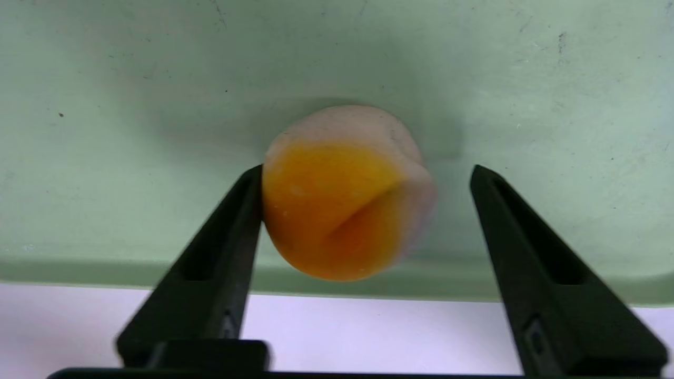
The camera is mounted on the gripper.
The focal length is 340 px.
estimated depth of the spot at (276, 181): 10cm
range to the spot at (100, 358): 24cm
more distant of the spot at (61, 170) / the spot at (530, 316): The spot at (61, 170)
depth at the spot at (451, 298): 16cm
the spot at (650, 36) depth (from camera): 11cm
